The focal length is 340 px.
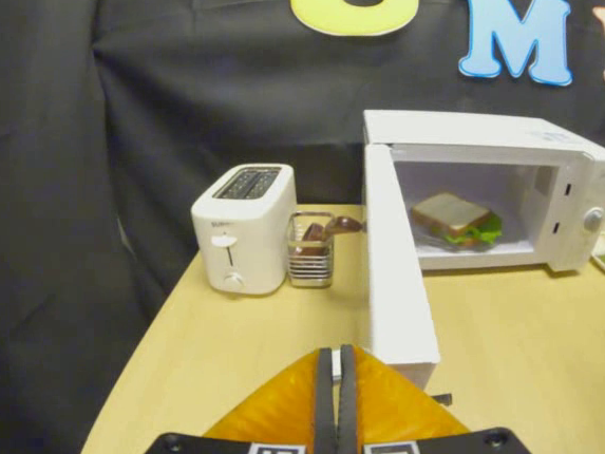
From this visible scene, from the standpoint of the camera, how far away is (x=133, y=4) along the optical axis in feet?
1.956

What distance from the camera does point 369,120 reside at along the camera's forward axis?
606 mm

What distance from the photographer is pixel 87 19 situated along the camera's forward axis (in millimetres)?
560

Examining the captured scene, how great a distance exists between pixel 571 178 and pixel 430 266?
12.43 inches

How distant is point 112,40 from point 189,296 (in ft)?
2.422

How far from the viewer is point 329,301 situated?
549 millimetres

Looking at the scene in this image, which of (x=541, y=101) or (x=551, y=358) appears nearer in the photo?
(x=551, y=358)

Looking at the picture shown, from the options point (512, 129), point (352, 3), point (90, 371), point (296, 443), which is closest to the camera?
point (296, 443)

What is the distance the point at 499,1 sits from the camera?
55.4 centimetres

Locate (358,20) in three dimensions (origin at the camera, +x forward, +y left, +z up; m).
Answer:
(0.623, -0.118, 0.527)

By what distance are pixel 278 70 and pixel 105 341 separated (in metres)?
0.932

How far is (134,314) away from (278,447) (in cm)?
103.7

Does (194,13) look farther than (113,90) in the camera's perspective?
No

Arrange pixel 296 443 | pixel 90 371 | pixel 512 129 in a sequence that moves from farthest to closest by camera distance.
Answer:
pixel 90 371 > pixel 512 129 > pixel 296 443

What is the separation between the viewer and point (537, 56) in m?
0.614

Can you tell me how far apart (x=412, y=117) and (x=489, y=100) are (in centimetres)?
29.4

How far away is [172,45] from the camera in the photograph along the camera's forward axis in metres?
0.660

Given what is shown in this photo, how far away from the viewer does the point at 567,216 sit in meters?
0.470

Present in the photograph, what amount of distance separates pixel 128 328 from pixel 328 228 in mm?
776

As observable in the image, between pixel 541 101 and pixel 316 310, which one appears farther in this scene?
pixel 541 101

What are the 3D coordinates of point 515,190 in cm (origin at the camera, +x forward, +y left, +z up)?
(63.3, -46.7, 8.3)

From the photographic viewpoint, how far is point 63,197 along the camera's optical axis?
0.652 m

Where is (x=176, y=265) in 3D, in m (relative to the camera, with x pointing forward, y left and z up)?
(1.072, 0.421, -0.151)
